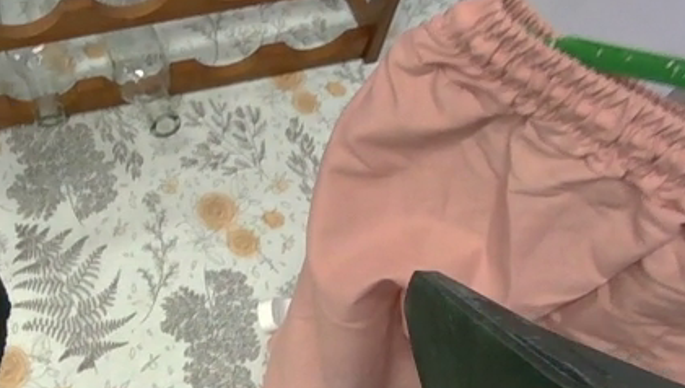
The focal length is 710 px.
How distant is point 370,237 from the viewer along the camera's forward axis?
1.243ft

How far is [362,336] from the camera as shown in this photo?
1.334 ft

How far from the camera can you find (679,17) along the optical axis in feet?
2.029

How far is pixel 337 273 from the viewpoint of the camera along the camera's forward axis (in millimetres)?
385

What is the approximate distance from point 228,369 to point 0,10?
468mm

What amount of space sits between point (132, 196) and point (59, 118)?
0.116 meters

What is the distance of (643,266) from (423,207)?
0.101 meters

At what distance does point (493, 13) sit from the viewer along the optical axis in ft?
0.954

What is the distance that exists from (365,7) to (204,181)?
0.874ft

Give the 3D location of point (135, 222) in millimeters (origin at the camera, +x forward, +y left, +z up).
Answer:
(646, 197, -27)

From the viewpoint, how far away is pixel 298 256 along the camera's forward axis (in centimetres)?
66.4

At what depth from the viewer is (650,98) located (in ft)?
0.967

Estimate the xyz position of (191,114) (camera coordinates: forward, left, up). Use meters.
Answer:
(0.717, 0.158, 0.082)

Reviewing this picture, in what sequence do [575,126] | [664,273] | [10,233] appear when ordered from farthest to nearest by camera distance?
[10,233]
[664,273]
[575,126]

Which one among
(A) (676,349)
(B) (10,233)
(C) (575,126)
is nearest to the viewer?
(C) (575,126)

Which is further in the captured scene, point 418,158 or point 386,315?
point 386,315

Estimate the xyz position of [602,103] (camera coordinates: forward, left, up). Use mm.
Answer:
(300, -100, 36)

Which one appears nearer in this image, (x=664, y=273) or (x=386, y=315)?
(x=664, y=273)

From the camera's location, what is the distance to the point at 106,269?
0.617 metres

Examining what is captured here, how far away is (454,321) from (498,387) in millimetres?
20

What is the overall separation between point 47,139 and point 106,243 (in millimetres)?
132

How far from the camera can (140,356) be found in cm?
58.8

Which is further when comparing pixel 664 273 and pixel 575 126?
pixel 664 273
